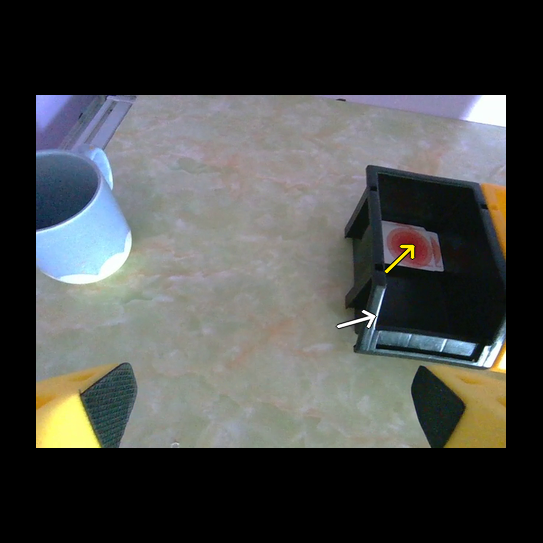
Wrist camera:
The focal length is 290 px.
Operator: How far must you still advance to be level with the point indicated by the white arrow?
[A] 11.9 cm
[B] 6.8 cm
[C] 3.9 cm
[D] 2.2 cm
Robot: A
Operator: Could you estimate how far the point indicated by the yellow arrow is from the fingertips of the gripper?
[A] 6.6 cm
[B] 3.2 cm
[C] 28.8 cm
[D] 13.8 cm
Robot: C
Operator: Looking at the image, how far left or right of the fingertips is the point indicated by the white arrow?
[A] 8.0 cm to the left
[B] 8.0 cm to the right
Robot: B
